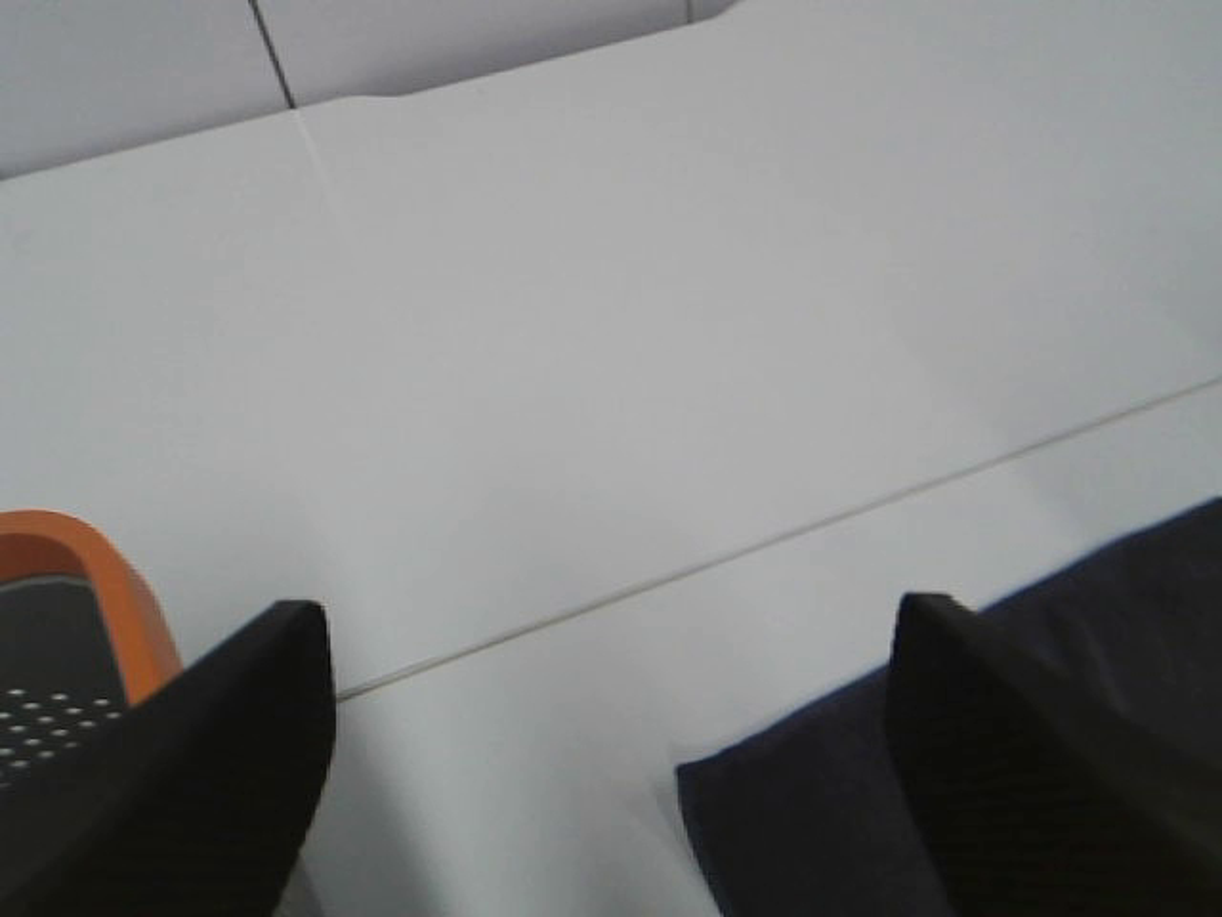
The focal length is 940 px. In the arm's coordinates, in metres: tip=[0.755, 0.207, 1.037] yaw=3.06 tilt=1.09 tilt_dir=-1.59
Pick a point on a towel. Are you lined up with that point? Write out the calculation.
Towel: pixel (804, 801)
Spot straight below the gripper: below the image
Offset right in the image ≈ 0.055 m
Offset up in the image ≈ 0.093 m
Image right, in the arm's axes = (cos(yaw), sin(yaw)) = (cos(3.06), sin(3.06)) = (-0.997, 0.082)
Image up, in the arm's axes = (-sin(yaw), cos(yaw)) = (-0.082, -0.997)
Move = offset right * image right + offset up * image up = 0.055 * (-0.997, 0.082) + 0.093 * (-0.082, -0.997) = (-0.062, -0.088) m
Goal = tip + move = (0.755, 0.207) + (-0.062, -0.088) = (0.693, 0.119) m
Distance to move = sqrt((-0.062)^2 + (-0.088)^2) = 0.108 m
Lined up (within 0.02 m)? 0.108 >= 0.02, so no
